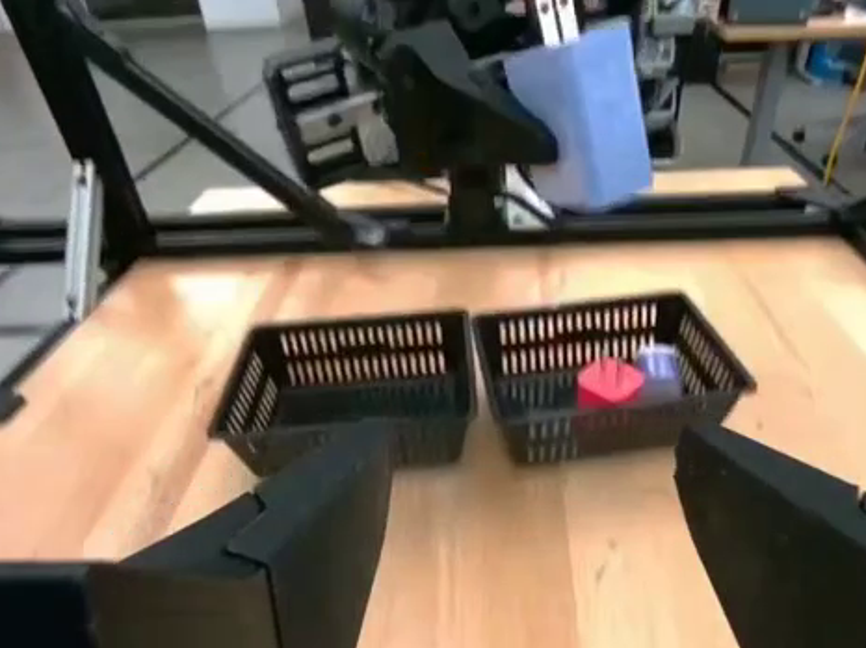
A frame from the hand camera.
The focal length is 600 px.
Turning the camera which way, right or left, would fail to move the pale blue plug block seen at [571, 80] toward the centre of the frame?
left

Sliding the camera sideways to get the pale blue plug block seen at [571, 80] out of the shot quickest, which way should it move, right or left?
left

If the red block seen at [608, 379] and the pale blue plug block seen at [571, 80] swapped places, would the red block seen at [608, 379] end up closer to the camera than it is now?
yes

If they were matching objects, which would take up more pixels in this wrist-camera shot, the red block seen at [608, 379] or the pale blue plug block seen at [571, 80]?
the pale blue plug block

